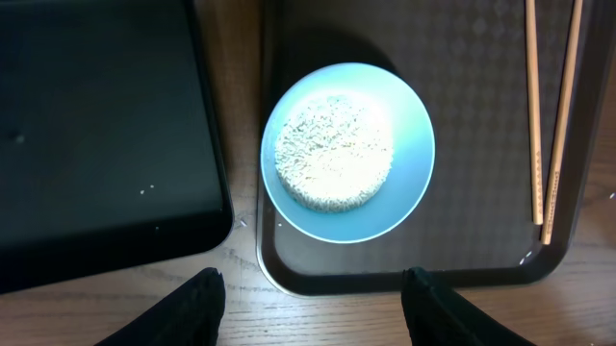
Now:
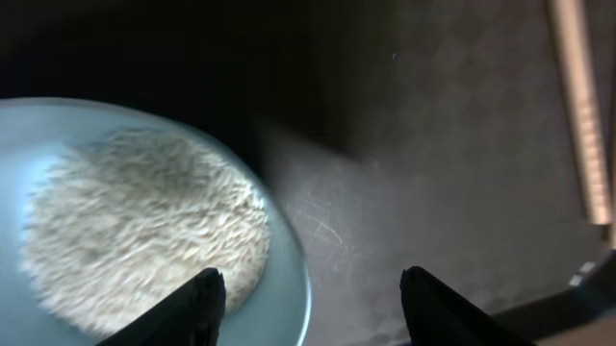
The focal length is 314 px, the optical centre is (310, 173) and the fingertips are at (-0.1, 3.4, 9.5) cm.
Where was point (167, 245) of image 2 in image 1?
[352, 153]
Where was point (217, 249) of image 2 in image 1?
[368, 165]
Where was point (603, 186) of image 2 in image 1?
[541, 201]
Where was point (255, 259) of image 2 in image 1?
[380, 179]
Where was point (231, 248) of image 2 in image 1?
[374, 167]
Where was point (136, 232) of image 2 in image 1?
[341, 141]
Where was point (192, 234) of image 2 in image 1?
[362, 153]
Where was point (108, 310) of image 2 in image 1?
[311, 177]
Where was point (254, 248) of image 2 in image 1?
[382, 172]
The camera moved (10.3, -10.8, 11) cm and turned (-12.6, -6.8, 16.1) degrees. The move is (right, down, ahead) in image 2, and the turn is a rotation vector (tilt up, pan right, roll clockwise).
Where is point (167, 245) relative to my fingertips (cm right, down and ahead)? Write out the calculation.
In image 1: (352, 153)
Lens distortion: small
With the camera's turn undone = (352, 153) rotated by (12.6, 6.8, -16.1) degrees = (375, 64)
Shift in x = 375 - 167 = 208 px
Pixels from centre = 375 - 310 = 65 px
Depth = (focal length × move right - pixels from centre × move ahead) / shift = (314 × 10.3 - 65 × 11) / 208 = (3234.2 - 715) / 208 = 2519.2 / 208 = 12.1 cm
Right of the camera = (x - centre x) × depth / focal length = (167 - 310) × 12.1 / 314 = -5.5 cm
Down from the camera = (y - centre y) × depth / focal length = (245 - 173) × 12.1 / 314 = 2.8 cm
Offset = (right, down, depth) - fingertips = (-5.5, 2.8, 12.1) - (-0.1, 3.4, 9.5) = (-5.4, -0.6, 2.6) cm
Is that point where the fingertips would close? no
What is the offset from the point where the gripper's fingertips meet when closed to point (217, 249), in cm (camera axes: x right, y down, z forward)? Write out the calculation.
In image 1: (368, 165)
Lens distortion: small
With the camera's turn undone = (368, 165) rotated by (12.6, 6.8, -16.1) degrees = (395, 71)
Shift in x = 395 - 217 = 178 px
Pixels from centre = 395 - 310 = 85 px
Depth = (focal length × move right - pixels from centre × move ahead) / shift = (314 × 10.3 - 85 × 11) / 178 = (3234.2 - 935) / 178 = 2299.2 / 178 = 12.9 cm
Right of the camera = (x - centre x) × depth / focal length = (217 - 310) × 12.9 / 314 = -3.8 cm
Down from the camera = (y - centre y) × depth / focal length = (249 - 173) × 12.9 / 314 = 3.1 cm
Offset = (right, down, depth) - fingertips = (-3.8, 3.1, 12.9) - (-0.1, 3.4, 9.5) = (-3.7, -0.3, 3.4) cm
Is that point where the fingertips would close? no
